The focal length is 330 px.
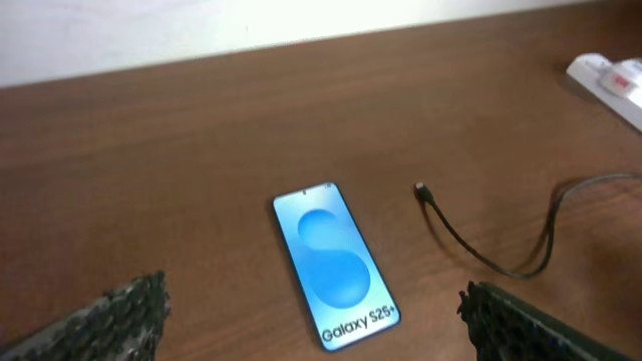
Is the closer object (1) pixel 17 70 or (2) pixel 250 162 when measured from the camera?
(2) pixel 250 162

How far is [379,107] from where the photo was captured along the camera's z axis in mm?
459

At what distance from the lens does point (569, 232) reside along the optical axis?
1.183 ft

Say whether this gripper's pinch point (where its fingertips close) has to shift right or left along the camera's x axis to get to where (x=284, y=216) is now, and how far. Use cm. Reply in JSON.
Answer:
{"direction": "left", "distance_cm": 3.8}

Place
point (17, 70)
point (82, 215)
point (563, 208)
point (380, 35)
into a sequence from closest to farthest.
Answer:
point (82, 215), point (563, 208), point (17, 70), point (380, 35)

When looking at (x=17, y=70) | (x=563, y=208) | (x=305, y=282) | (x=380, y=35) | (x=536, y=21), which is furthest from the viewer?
(x=536, y=21)

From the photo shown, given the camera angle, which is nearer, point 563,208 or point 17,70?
point 563,208

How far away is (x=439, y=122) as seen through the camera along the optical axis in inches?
17.75

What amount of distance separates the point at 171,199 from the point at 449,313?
0.301m

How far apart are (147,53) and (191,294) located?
357 mm

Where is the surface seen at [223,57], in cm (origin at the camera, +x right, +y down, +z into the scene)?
(-15.1, -18.9, 49.7)

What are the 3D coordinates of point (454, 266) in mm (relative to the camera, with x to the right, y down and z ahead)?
(134, 86, 326)

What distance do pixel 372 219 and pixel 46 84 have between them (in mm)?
465

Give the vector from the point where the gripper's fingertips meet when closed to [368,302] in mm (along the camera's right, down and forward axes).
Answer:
(43, 75, 197)

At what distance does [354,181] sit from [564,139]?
1.028 feet

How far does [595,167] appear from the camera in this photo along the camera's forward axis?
423 millimetres

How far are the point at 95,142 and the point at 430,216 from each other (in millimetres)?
399

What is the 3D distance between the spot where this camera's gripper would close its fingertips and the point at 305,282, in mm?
214

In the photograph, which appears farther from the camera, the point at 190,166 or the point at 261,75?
the point at 261,75

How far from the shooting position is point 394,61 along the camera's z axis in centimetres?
52.9

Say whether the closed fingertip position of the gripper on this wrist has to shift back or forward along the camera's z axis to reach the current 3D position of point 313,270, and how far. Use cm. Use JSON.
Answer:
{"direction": "forward", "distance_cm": 21.2}

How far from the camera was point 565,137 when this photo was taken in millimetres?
452

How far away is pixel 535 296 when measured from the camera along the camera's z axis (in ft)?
1.030

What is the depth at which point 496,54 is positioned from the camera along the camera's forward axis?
56.6cm

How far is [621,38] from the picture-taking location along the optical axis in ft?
2.092

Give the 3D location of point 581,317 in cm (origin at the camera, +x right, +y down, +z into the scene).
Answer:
(24.7, 12.9, 30.6)

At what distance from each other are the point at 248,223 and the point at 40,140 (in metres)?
0.274
